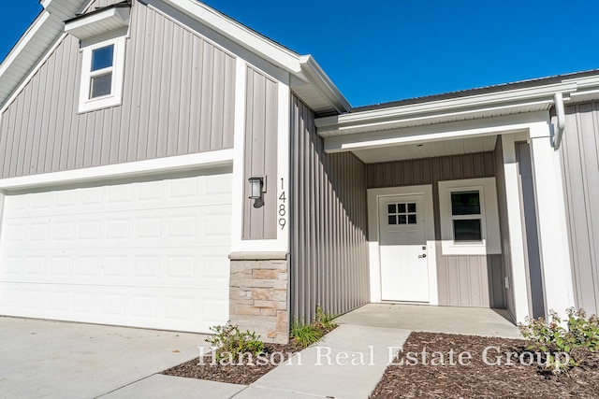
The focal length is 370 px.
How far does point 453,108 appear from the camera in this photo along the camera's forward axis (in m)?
4.59

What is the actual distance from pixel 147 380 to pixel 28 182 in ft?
16.1

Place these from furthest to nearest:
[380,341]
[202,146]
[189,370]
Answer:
[202,146], [380,341], [189,370]

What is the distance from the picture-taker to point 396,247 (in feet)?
23.6

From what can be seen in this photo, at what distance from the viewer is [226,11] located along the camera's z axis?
16.0 ft

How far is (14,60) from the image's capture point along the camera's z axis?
21.4 ft

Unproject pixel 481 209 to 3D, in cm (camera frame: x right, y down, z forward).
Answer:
(326, 18, 667)

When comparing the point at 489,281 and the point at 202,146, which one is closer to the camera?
the point at 202,146

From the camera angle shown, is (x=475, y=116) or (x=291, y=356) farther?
(x=475, y=116)

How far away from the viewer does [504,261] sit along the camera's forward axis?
6.05 m

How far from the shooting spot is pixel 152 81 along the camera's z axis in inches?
216

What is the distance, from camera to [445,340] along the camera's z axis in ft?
13.7

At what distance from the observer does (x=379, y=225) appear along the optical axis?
24.3 feet

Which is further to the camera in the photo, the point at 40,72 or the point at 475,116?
the point at 40,72

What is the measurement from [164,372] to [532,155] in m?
4.67

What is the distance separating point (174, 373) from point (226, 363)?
1.55 ft

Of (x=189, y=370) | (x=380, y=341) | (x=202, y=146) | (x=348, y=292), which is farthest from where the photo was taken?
(x=348, y=292)

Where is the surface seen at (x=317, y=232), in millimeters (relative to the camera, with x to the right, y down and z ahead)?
(251, 451, 5125)

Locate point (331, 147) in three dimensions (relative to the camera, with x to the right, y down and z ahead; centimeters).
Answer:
(48, -78, 552)

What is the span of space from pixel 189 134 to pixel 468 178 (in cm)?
492

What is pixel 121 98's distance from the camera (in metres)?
5.67

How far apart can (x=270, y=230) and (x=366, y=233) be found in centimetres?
342

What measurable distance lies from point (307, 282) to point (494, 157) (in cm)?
415
